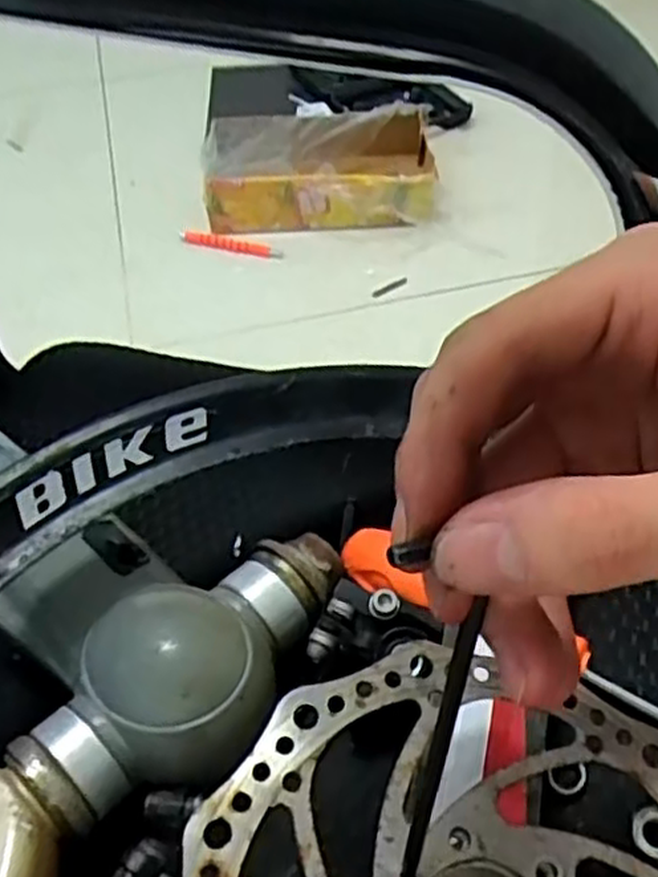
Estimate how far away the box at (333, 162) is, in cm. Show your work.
Endpoints: (202, 179), (435, 164)
Actual size: about 35.9 cm
Size in the image = sqrt((435 - 202)^2 + (179 - 164)^2) = 233 px
Focal length: about 830 px
Distance = focal length * actual size / size in the image = 830 * 35.9 / 233 = 127.9 cm
